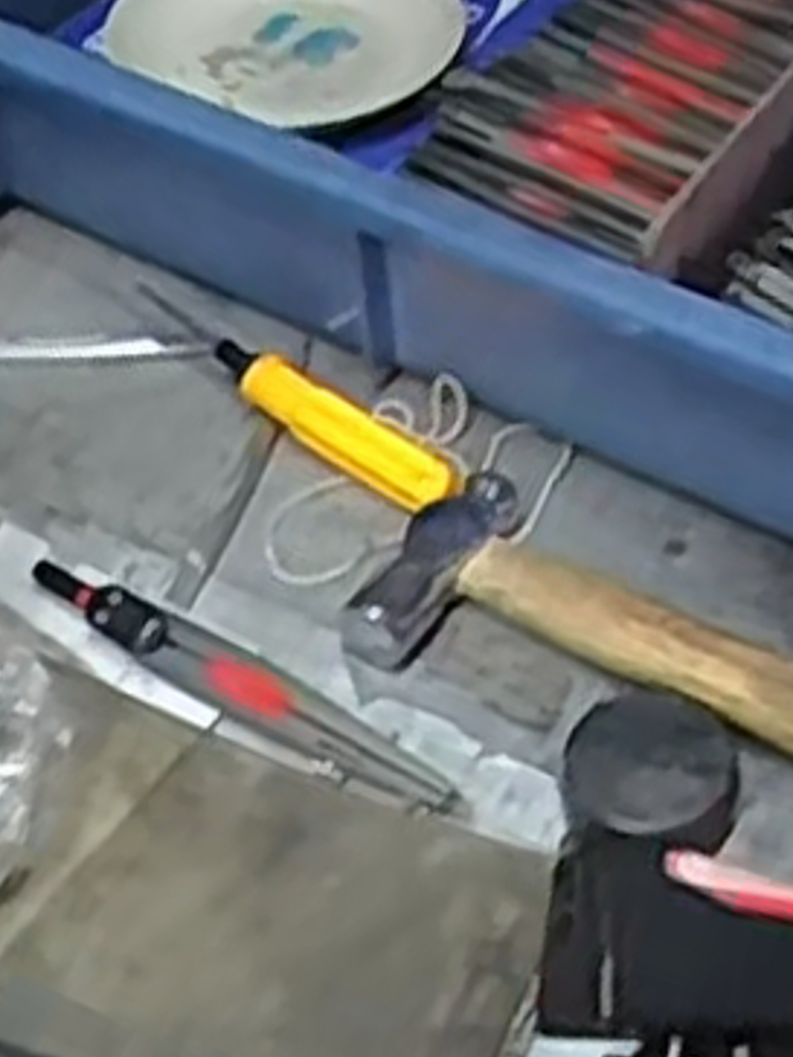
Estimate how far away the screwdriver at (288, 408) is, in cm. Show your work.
Edge pixels: (140, 292), (464, 486)
Actual size across the view ≈ 10.6 cm
Apparent size = sqrt((464 - 140)^2 + (486 - 292)^2) = 378 px
Focal length ≈ 1940 px
Distance = focal length * actual size / apparent size = 1940 * 10.6 / 378 = 54.4 cm
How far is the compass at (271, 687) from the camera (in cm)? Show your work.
Edge pixels: (34, 567), (458, 810)
Actual size across the view ≈ 12.0 cm
Apparent size = sqrt((458 - 34)^2 + (810 - 567)^2) = 489 px
Distance = focal length * actual size / apparent size = 1940 * 12.0 / 489 = 47.6 cm
